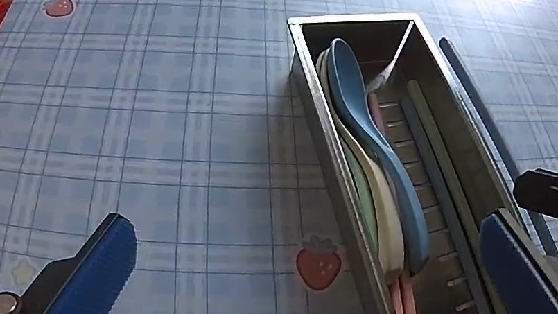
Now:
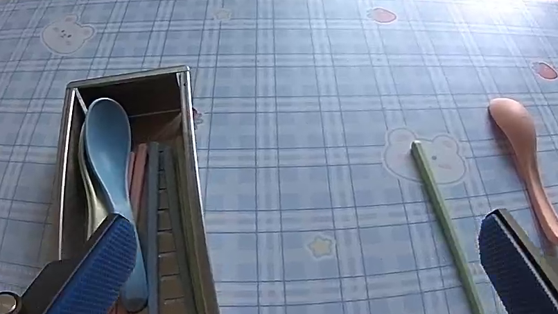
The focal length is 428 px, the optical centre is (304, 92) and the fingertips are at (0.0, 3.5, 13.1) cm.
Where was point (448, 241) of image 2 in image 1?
out of view
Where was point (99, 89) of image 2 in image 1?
[328, 28]
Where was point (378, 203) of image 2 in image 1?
out of view
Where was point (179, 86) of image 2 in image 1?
[418, 33]
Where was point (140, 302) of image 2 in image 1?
[424, 261]
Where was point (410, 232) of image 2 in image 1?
out of view
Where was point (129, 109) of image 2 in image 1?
[360, 54]
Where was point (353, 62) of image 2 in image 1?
[514, 31]
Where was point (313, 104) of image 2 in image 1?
[499, 65]
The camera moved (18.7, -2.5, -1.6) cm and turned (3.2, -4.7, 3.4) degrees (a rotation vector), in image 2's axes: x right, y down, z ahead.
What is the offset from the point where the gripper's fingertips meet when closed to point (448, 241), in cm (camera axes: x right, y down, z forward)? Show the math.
Same point in image 1: out of view, so can't triangulate
Estimated depth ≈ 26.6 cm
Right of the camera ≈ 9.8 cm
Down from the camera ≈ 10.2 cm
From the fingertips = (right, down, depth) - fingertips = (9.8, 10.2, 26.6) - (0.0, 3.5, 13.1) = (9.8, 6.7, 13.5) cm
Is that point where the fingertips would close? no
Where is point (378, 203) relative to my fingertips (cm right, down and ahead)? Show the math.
Same point in image 1: out of view, so can't triangulate
Estimated depth ≈ 28.6 cm
Right of the camera ≈ 5.1 cm
Down from the camera ≈ 7.7 cm
From the fingertips = (right, down, depth) - fingertips = (5.1, 7.7, 28.6) - (0.0, 3.5, 13.1) = (5.1, 4.2, 15.5) cm
Is that point where the fingertips would close? no
